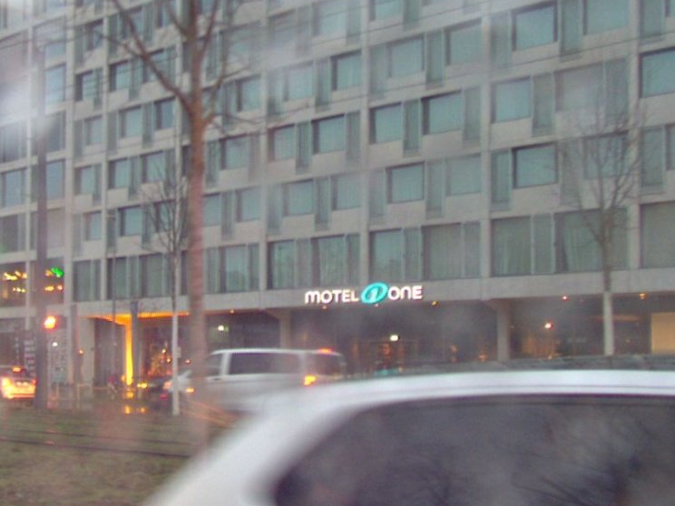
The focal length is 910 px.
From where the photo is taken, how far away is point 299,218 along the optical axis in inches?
1768

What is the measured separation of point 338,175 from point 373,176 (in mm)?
1815

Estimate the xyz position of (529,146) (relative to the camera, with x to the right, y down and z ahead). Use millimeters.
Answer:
(7620, -4143, 39497)

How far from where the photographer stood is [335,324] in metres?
45.9

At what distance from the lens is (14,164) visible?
60.1m

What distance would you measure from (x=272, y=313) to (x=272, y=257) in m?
2.78

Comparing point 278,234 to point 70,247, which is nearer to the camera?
point 278,234

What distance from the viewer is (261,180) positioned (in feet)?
152

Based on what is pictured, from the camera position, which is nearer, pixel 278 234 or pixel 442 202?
pixel 442 202

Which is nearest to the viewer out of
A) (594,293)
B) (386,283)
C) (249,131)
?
(249,131)

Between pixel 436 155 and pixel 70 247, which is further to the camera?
pixel 70 247

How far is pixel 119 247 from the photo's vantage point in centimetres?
5115

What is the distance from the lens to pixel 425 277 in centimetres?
4141

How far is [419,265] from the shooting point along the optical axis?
135 ft

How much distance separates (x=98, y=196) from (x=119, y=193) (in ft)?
6.39

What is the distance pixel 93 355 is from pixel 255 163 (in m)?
16.8

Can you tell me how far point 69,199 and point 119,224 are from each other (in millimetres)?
4338

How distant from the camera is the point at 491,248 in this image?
131 feet

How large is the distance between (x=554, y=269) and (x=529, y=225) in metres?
2.12

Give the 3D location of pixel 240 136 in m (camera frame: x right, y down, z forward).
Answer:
(-0.81, -0.94, 7.60)

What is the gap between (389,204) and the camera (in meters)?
42.8

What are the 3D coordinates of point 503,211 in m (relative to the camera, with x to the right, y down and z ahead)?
(6.70, -1.61, 39.67)

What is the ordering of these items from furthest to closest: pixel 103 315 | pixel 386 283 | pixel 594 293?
1. pixel 103 315
2. pixel 386 283
3. pixel 594 293
